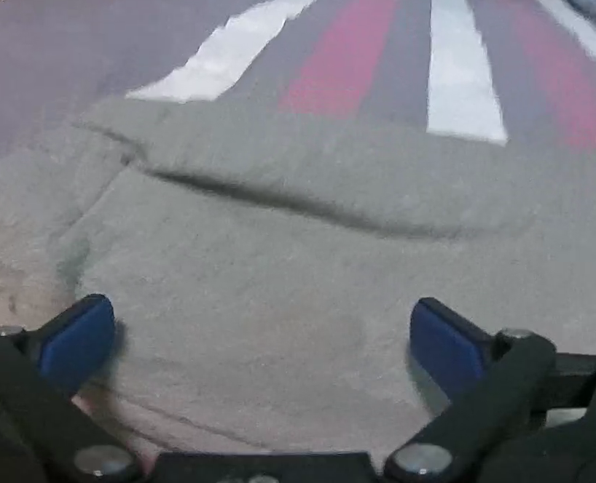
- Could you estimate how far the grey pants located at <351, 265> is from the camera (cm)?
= 20.0
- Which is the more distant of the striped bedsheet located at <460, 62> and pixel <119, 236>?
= striped bedsheet located at <460, 62>
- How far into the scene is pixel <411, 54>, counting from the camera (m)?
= 0.478
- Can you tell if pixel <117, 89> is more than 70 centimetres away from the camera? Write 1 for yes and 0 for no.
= 0
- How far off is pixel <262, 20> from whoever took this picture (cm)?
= 53.8
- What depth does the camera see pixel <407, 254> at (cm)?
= 20.8
